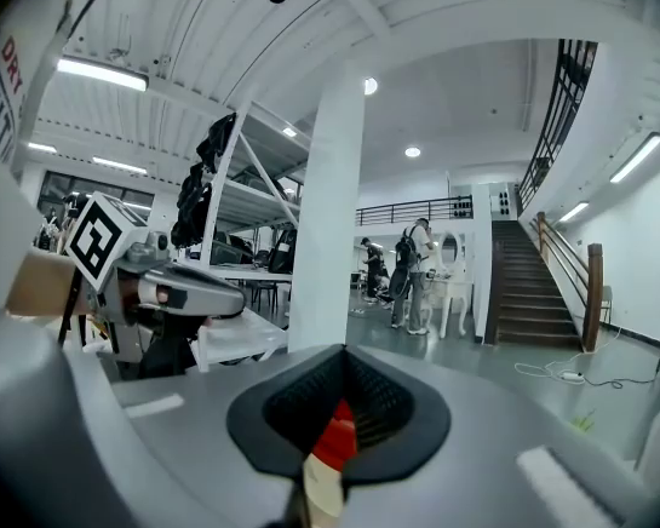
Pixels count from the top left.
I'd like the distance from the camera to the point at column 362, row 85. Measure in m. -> 1.036 m
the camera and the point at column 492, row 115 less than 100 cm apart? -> No
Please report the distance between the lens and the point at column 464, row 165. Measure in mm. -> 4653 mm
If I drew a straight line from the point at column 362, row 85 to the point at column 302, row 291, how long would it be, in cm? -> 157.4 cm
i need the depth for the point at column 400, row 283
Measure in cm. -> 250.4 cm
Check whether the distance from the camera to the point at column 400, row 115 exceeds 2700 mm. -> Yes
